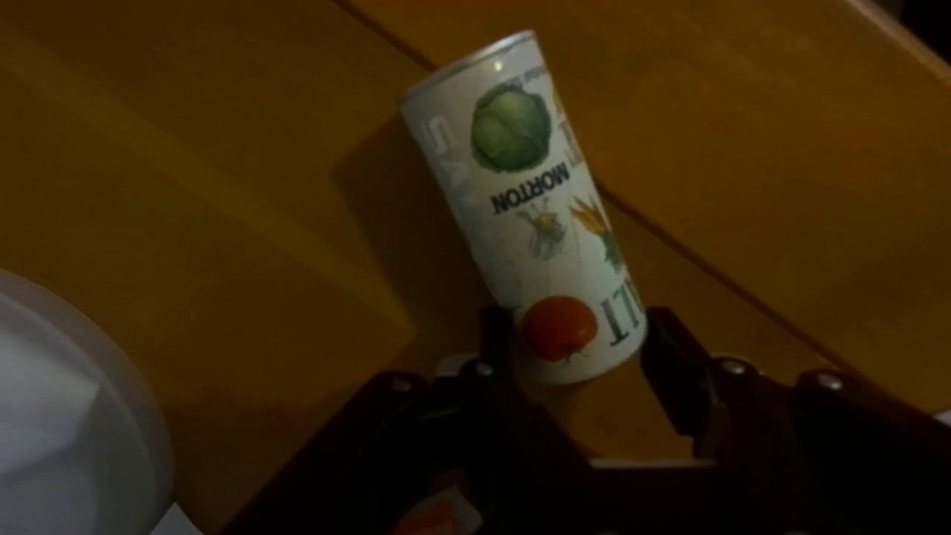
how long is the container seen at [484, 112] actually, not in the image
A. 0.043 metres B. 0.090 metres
B. 0.090 metres
